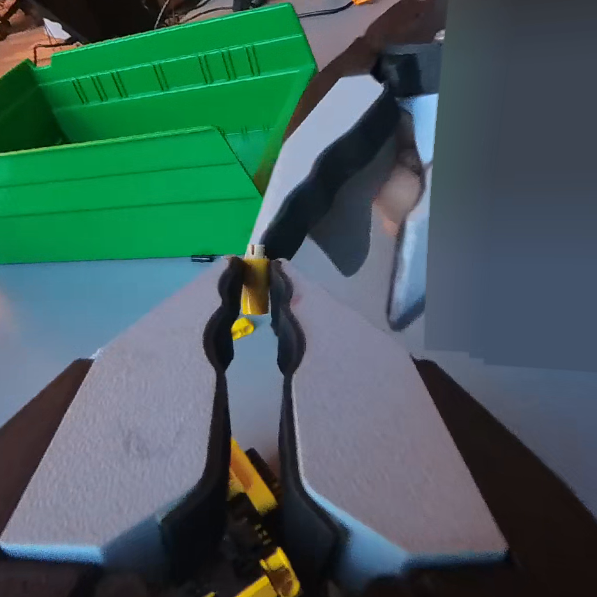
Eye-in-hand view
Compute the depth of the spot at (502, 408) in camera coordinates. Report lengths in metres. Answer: The camera is 0.243 metres from the spot at (502, 408).
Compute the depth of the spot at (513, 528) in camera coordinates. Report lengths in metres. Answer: The camera is 0.069 metres from the spot at (513, 528).
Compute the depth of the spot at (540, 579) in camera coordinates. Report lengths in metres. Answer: The camera is 0.063 metres from the spot at (540, 579).
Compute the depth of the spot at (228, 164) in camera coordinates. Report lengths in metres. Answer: The camera is 0.300 metres from the spot at (228, 164).
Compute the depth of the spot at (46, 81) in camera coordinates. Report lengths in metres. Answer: The camera is 0.503 metres from the spot at (46, 81).
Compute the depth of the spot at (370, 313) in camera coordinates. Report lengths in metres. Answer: The camera is 0.300 metres from the spot at (370, 313).
